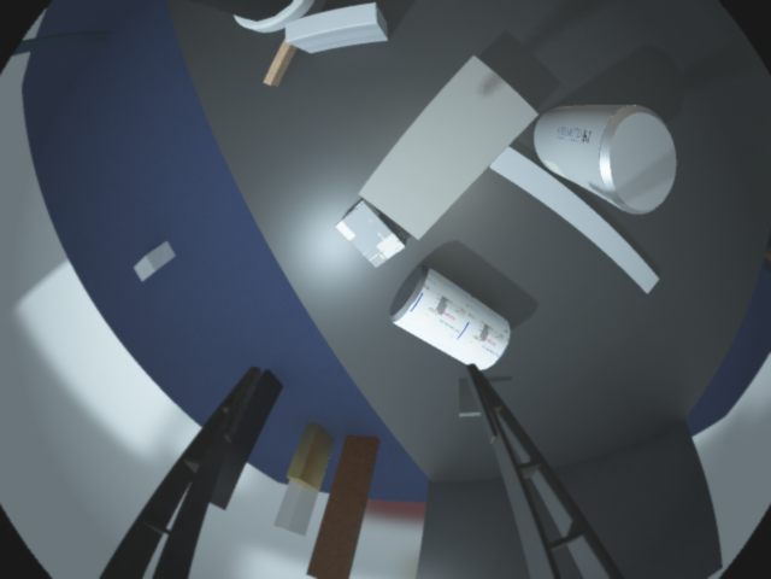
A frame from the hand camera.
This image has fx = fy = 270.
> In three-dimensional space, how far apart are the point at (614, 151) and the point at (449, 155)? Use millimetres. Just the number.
114
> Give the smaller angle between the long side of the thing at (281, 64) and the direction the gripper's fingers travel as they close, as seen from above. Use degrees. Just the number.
59
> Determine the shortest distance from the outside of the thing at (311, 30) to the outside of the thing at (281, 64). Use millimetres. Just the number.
9
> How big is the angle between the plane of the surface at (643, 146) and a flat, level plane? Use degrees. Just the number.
0
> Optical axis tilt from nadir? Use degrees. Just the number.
35
